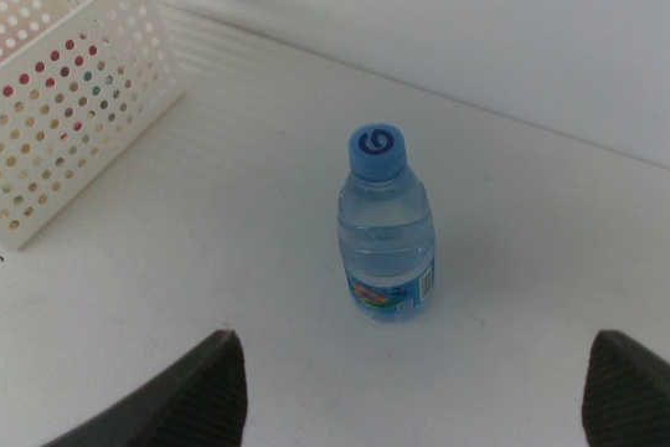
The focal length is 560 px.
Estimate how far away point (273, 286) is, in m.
0.450
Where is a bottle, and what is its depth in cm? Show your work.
Pixel: (386, 225)
Edges: (338, 222), (432, 222)
Size in the image = 432 - 338 = 94 px
Physical size ≈ 5.8 cm
Depth = focal length × physical size / size in the image = 560 × 5.8 / 94 = 34.6 cm
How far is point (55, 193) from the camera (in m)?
0.490
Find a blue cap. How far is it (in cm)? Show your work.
Pixel: (377, 153)
Edges: (377, 123), (377, 180)
Size in the image = 180 - 123 = 57 px
Physical size ≈ 3.0 cm
Depth = focal length × physical size / size in the image = 560 × 3.0 / 57 = 29.5 cm
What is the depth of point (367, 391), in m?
0.397
